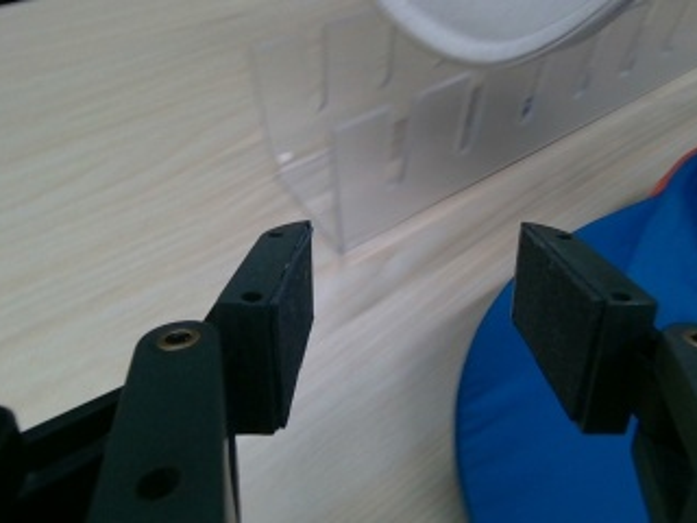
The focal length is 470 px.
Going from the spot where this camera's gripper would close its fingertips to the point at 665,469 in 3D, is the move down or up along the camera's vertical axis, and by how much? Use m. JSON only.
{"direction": "down", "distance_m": 0.023}

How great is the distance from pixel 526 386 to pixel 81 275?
0.616 feet

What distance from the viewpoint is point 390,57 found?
0.234 metres

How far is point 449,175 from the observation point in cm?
21.7

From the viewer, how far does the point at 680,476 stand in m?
0.063

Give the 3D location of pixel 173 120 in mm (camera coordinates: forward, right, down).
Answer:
(279, -100, -81)

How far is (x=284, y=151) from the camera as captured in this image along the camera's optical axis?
0.783ft

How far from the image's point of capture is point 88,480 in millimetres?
67

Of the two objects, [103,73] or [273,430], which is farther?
[103,73]

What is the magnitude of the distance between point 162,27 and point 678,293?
0.361m

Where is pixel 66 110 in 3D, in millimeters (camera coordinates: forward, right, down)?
(289, -164, -89)

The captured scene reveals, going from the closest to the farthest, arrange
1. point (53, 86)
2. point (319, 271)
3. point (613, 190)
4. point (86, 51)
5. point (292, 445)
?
point (292, 445)
point (319, 271)
point (613, 190)
point (53, 86)
point (86, 51)

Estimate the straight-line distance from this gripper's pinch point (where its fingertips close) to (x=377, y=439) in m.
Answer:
0.075

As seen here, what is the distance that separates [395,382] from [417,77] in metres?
0.165

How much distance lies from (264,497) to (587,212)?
189mm

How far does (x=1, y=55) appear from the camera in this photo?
1.078 ft

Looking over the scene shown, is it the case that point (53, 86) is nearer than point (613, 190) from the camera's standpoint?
No

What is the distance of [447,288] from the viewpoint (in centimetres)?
20.0

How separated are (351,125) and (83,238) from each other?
14.3 cm

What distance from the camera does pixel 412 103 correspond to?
0.172m

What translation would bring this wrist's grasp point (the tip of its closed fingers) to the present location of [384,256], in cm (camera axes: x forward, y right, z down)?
(10.0, -0.2, -1.0)

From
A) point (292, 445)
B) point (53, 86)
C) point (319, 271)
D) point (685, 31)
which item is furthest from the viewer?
point (53, 86)

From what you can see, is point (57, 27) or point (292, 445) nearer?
point (292, 445)

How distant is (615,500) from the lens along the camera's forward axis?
0.138 metres

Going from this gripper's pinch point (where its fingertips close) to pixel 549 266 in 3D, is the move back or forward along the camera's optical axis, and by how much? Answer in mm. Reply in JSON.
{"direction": "back", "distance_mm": 24}

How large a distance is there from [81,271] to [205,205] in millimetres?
60

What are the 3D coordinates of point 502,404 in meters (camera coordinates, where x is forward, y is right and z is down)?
(0.150, 0.050, 0.046)
